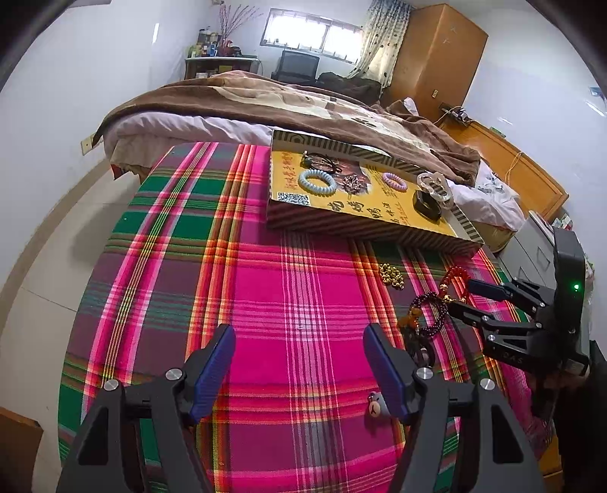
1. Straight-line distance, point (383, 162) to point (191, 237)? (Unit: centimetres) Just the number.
38.5
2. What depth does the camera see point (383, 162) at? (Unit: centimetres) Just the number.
41.2
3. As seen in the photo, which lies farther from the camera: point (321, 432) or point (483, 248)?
point (483, 248)
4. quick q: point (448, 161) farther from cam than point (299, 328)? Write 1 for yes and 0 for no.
1
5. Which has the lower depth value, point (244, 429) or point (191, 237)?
point (244, 429)
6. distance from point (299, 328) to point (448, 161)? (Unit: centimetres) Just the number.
128.1
